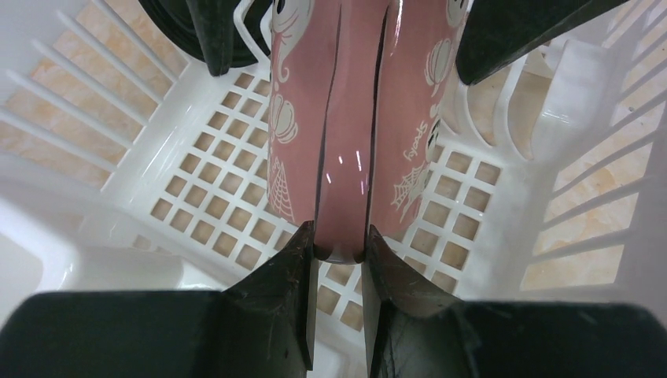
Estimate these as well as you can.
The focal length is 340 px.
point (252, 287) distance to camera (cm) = 8
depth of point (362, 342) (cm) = 20
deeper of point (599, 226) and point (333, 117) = point (599, 226)
